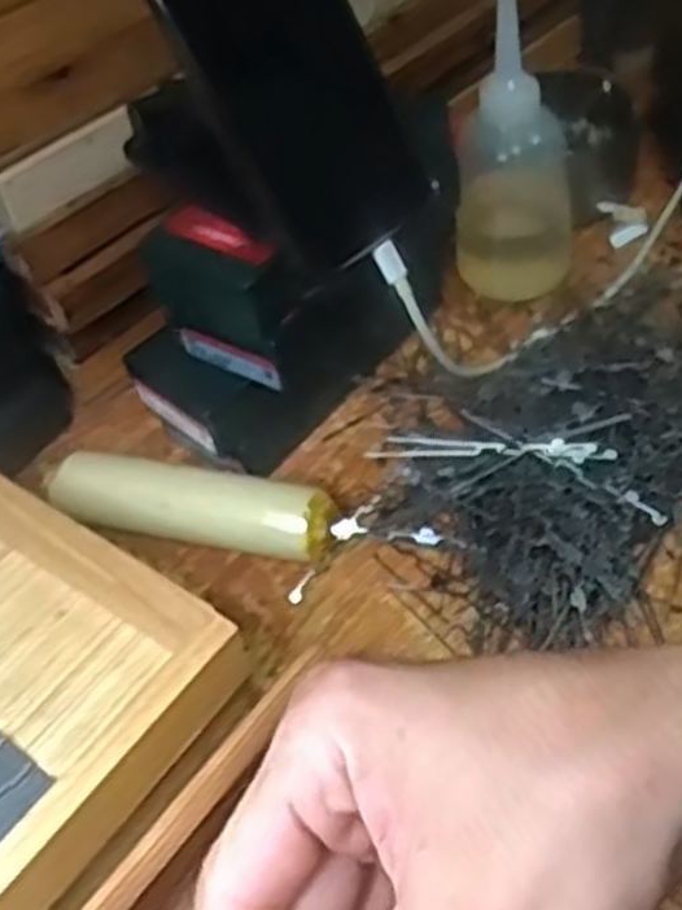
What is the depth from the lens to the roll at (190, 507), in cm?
44.3
